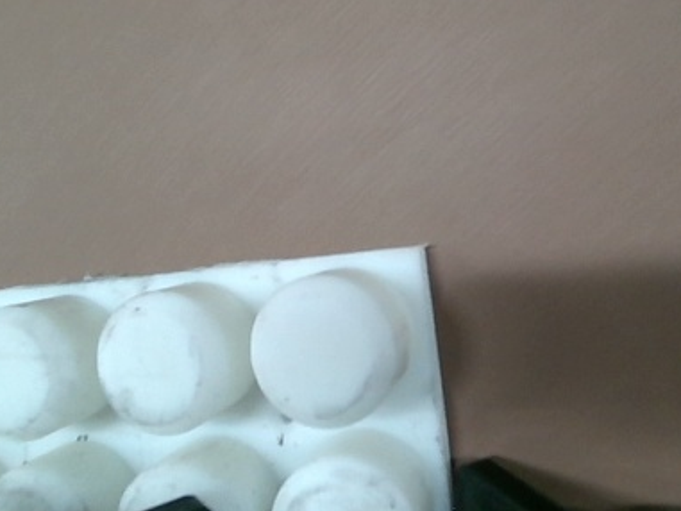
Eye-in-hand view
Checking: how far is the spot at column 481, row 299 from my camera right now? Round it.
0.14 m.
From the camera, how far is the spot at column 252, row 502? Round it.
0.14 m.
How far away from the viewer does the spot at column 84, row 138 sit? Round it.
0.16 m.
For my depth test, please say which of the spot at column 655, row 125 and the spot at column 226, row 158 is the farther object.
The spot at column 226, row 158.
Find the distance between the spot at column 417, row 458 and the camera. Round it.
0.13 m.
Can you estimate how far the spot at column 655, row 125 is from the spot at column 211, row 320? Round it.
0.09 m.
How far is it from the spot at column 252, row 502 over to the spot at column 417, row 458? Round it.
0.03 m.
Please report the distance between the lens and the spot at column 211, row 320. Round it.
0.13 m.
